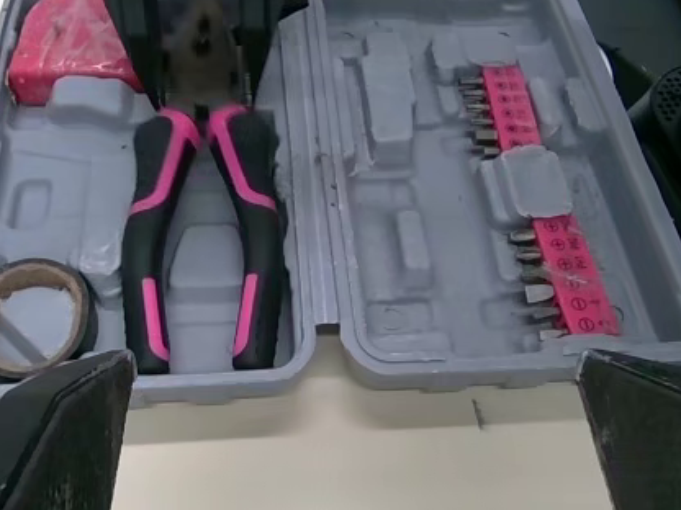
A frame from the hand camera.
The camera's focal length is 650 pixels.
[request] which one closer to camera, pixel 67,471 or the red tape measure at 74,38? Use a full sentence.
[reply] Of pixel 67,471 and the red tape measure at 74,38, the one in front from the camera's view is pixel 67,471.
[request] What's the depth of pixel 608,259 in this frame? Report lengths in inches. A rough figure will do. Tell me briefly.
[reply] The camera is separated from pixel 608,259 by 9 inches.
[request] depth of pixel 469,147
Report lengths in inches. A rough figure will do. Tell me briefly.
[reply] The distance between the lens and pixel 469,147 is 10 inches.
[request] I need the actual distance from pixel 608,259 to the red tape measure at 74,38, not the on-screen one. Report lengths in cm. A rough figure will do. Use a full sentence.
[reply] Pixel 608,259 and the red tape measure at 74,38 sit about 22 centimetres from each other.
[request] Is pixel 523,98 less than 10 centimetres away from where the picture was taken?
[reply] no
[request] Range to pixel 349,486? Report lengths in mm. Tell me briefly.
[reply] Pixel 349,486 sits 190 millimetres from the camera.
